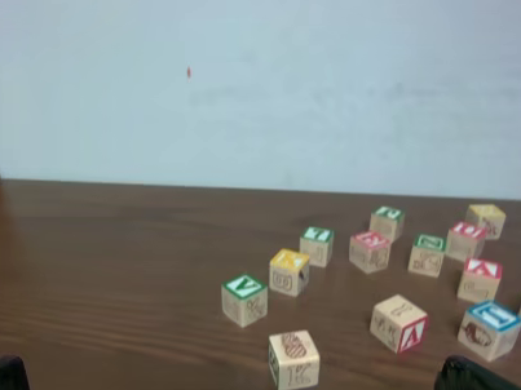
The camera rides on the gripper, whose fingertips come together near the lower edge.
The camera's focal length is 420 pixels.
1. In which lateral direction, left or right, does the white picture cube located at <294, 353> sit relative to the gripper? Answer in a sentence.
Compared with the jaws, the white picture cube located at <294, 353> is off to the right.
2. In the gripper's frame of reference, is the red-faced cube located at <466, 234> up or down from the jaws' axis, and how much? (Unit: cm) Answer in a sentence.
The TCP, moving up or down in the tool frame to center on the red-faced cube located at <466, 234>, needs to go 12.1 centimeters down.
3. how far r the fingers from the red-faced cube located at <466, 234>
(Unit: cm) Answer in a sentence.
The distance from the fingertips to the red-faced cube located at <466, 234> is 42.4 centimeters.
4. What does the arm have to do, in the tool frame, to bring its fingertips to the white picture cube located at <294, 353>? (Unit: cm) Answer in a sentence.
The hand-frame displacement from the fingertips to the white picture cube located at <294, 353> is 4.6 centimeters right, 13.6 centimeters down and 16.0 centimeters forward.
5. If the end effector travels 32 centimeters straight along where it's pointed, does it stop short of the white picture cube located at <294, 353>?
No.
